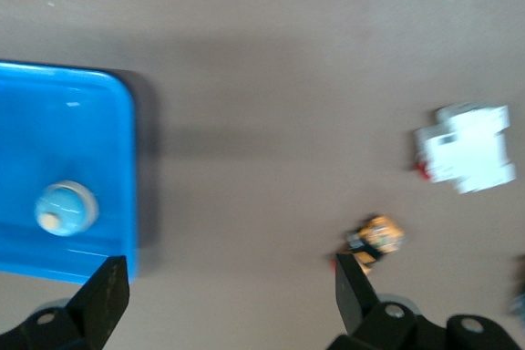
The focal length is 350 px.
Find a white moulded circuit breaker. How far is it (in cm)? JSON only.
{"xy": [462, 149], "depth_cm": 32.2}
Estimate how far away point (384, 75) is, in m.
0.347
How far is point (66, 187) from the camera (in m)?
0.414
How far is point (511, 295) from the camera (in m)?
0.390
